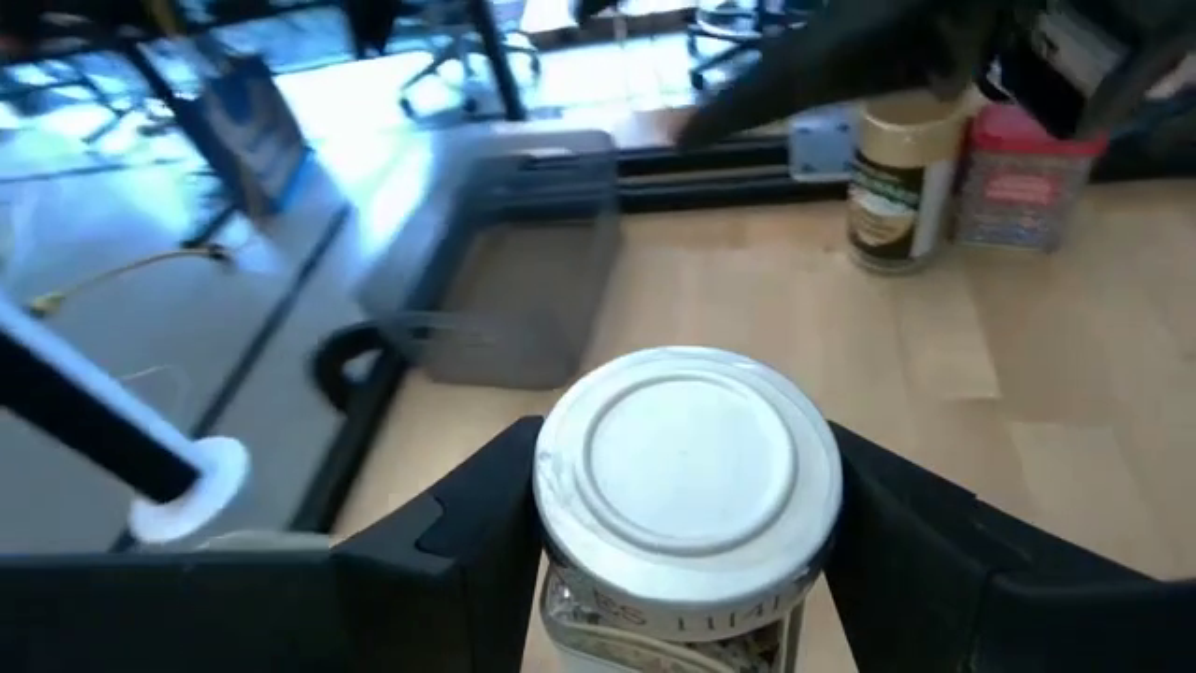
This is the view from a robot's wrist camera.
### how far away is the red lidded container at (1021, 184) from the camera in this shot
36.9 centimetres

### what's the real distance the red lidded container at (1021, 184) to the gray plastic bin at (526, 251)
35.3 centimetres

